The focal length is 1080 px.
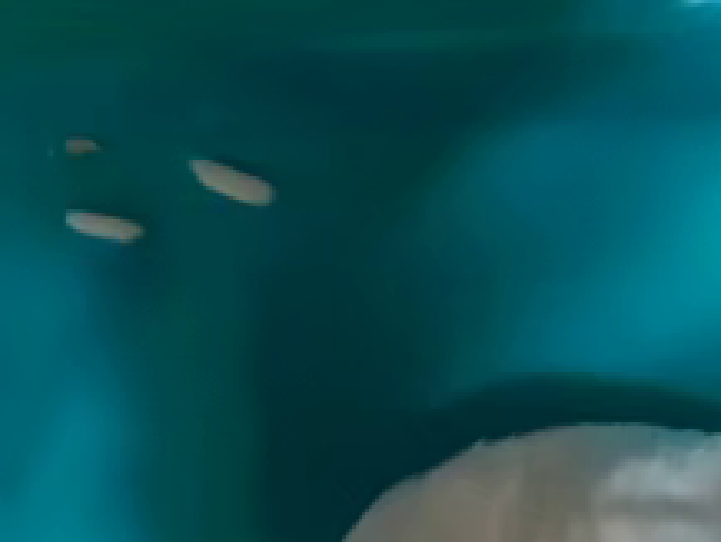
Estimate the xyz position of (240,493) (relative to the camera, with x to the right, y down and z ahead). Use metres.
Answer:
(-0.011, 0.021, 0.102)

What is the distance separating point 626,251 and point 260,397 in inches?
1.35

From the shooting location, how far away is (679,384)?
0.303 feet

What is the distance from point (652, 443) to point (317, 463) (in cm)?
3.0

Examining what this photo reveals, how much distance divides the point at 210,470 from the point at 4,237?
1.13 inches

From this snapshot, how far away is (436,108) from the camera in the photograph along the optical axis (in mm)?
83

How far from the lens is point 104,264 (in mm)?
92

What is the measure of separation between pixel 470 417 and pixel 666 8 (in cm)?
3.9

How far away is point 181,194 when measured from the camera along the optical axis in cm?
8.9

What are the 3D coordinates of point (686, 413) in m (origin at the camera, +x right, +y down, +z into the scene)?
(0.028, 0.012, 0.094)

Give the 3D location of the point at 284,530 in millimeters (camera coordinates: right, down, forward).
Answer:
(-7, 25, 104)

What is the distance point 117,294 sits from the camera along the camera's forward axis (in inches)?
3.68

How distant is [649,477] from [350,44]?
43 millimetres

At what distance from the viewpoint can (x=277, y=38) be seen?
0.269ft

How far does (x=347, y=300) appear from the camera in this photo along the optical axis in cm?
9.2

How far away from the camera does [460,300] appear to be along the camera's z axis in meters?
0.091

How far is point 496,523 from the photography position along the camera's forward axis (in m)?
0.090

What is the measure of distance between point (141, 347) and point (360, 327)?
0.020 metres
